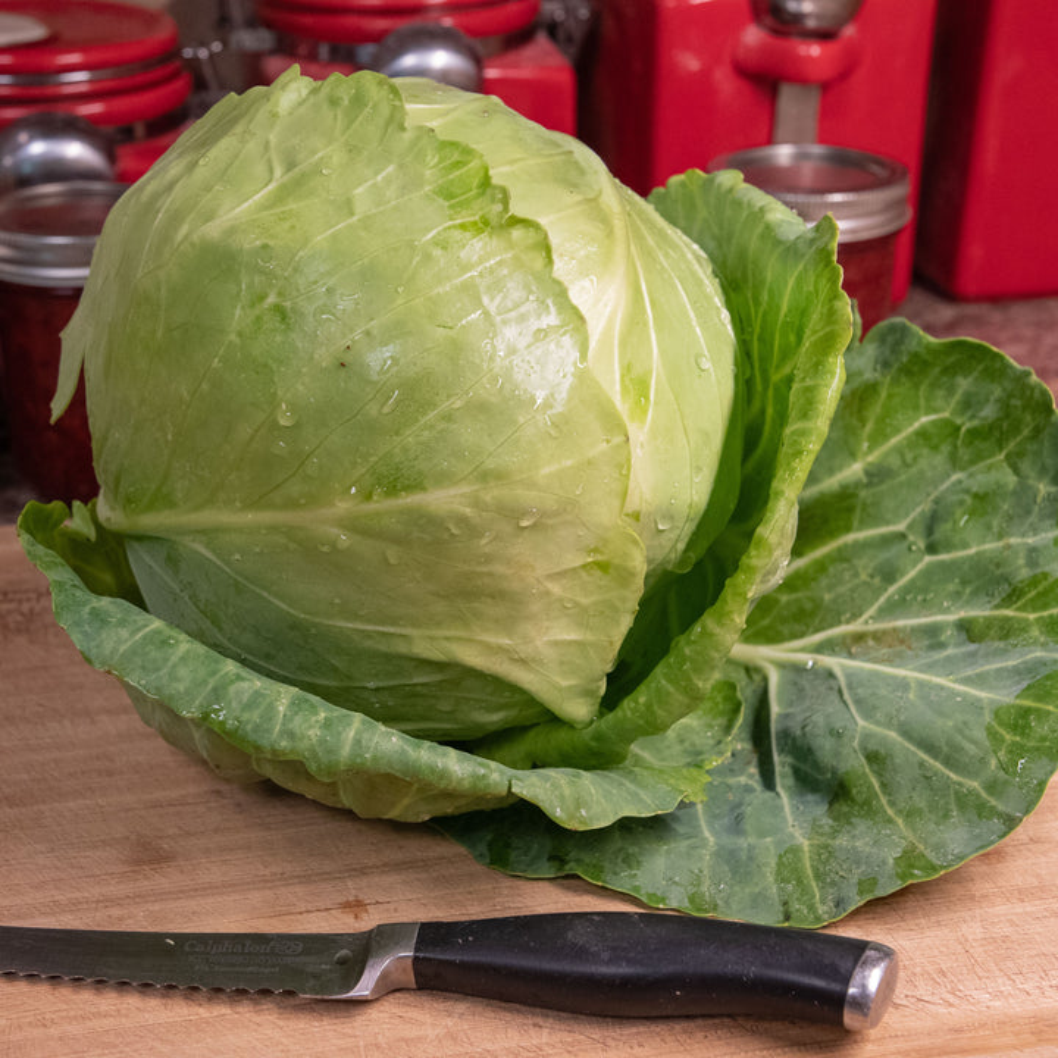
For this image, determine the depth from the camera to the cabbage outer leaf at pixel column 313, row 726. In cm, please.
approx. 50.0 centimetres
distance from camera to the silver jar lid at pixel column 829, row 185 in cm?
approx. 77.2 centimetres
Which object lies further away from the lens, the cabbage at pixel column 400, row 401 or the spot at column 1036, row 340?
the spot at column 1036, row 340
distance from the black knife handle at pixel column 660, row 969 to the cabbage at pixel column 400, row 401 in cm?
approx. 15.3 centimetres
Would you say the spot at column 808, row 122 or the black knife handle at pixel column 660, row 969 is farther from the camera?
the spot at column 808, row 122
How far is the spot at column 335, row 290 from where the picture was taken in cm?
approx. 50.7 centimetres
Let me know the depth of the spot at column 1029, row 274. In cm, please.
approx. 96.8 centimetres
